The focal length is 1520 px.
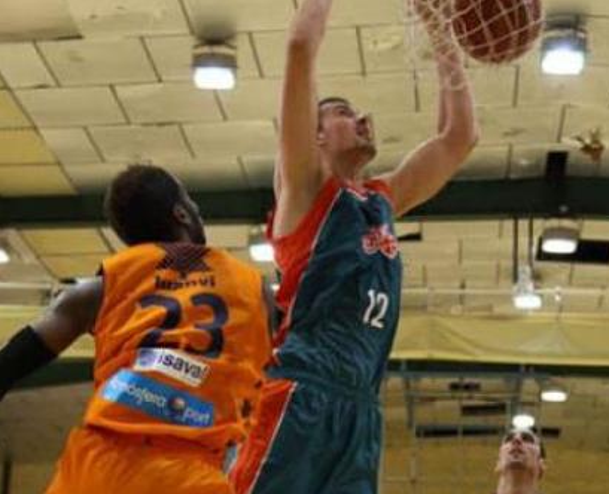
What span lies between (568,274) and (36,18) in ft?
25.5

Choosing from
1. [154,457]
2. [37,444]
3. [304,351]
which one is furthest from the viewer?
[37,444]

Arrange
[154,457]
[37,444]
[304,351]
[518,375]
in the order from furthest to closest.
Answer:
[37,444], [518,375], [304,351], [154,457]

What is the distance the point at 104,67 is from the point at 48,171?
274 centimetres

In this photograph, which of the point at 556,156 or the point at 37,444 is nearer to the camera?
the point at 556,156

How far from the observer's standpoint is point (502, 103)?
1338 cm

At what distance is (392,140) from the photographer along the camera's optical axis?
46.4 feet

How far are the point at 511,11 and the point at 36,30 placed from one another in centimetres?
723

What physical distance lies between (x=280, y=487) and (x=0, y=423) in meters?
19.8

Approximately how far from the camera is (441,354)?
14.4m

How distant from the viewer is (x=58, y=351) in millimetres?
3818

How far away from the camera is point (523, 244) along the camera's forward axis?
16.6m

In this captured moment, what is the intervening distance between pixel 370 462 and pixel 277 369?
371mm

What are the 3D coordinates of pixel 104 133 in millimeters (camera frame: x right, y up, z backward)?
(-1836, 1047, -14118)

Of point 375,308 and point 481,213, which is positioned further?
point 481,213

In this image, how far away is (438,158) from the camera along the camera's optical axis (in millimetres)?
4983

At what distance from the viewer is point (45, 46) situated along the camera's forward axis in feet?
40.8

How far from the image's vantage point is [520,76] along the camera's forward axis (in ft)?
41.9

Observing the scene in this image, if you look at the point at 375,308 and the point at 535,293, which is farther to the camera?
the point at 535,293

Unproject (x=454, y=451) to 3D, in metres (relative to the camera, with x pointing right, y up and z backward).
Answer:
(2.51, -3.42, -25.24)

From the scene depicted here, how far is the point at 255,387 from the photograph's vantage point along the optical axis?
12.9ft

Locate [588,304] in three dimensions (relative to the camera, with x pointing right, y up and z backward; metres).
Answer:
(3.46, -0.70, -18.43)

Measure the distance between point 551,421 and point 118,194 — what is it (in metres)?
20.0
